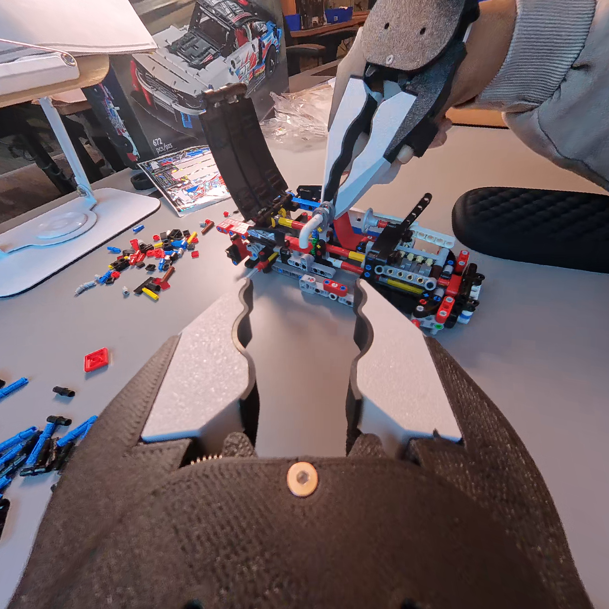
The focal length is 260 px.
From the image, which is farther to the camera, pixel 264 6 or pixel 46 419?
pixel 264 6

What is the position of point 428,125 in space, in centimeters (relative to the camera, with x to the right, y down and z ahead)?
(8.9, -12.8, 18.3)

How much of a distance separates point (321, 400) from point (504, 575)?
0.480 feet

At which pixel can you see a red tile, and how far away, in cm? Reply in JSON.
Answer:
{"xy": [96, 359], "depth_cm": 21.5}

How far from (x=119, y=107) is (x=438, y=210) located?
0.534 meters

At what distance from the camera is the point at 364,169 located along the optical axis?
206 millimetres

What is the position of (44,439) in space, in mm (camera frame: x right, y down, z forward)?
(-176, 92, 173)

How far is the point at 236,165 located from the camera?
213 millimetres

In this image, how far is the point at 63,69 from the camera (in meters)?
0.277

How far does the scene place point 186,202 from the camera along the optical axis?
378 mm

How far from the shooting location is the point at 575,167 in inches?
9.43

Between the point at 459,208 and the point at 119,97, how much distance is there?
1.788 feet

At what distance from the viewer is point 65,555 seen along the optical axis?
4.4cm

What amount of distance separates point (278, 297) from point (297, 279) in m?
0.030

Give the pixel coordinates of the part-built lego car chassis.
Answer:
(356,260)

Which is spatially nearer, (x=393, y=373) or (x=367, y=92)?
(x=393, y=373)

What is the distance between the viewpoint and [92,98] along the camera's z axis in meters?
0.417

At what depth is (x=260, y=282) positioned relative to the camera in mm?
267

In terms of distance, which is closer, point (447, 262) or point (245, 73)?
point (447, 262)
